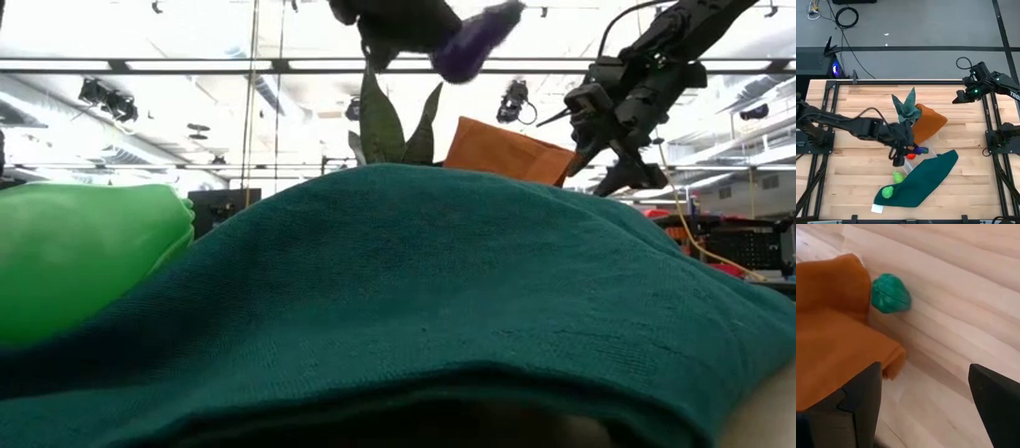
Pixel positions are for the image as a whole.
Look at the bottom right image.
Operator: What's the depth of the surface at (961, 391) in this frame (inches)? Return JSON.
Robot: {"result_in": 9.8}
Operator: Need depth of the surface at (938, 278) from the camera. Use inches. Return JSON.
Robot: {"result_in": 10.3}
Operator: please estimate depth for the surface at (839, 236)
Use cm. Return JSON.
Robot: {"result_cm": 38.0}
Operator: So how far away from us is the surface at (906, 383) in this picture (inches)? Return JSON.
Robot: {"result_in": 11.7}
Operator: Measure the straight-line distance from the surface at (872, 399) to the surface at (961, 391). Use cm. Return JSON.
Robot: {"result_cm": 19.1}
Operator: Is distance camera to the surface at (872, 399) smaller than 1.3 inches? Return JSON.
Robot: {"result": false}
